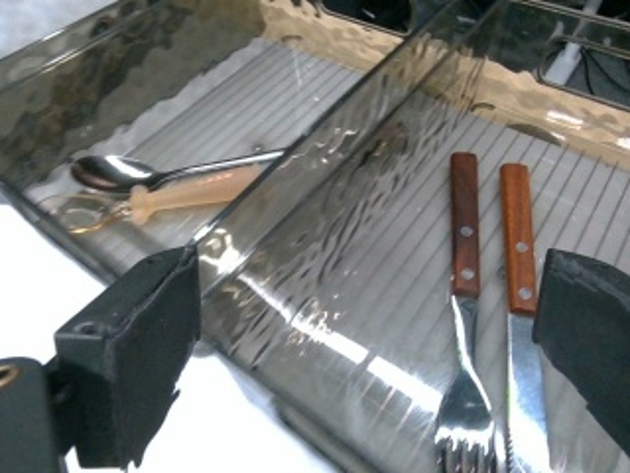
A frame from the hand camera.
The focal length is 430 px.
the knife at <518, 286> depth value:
20.9 centimetres
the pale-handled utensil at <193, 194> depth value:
25.5 centimetres
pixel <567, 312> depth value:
8.5 centimetres
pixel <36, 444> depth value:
4.9 centimetres
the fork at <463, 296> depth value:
21.5 centimetres
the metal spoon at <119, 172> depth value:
26.4 centimetres
